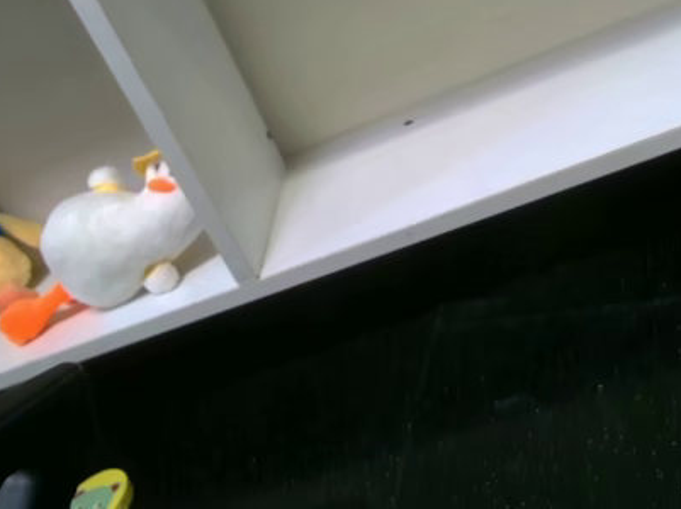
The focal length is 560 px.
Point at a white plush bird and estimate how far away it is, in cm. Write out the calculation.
Position in the image: (118, 231)
Edges: (70, 197), (110, 305)
Size in the image = sqrt((110 - 70)^2 + (305 - 197)^2) = 115 px
Physical size ≈ 7.4 cm
Depth = focal length * physical size / size in the image = 560 * 7.4 / 115 = 36.0 cm
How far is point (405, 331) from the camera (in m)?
0.374
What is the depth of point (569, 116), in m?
0.354
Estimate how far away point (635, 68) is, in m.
0.377
